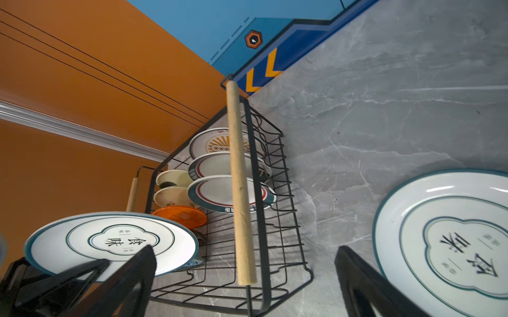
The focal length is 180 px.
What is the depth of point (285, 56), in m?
0.49
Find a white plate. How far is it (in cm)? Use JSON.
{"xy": [440, 233], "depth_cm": 21.8}
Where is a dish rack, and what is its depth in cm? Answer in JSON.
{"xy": [203, 287], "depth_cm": 48.4}
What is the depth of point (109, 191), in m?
0.76
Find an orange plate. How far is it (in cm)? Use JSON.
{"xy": [184, 215], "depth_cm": 49.4}
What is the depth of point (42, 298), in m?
0.21
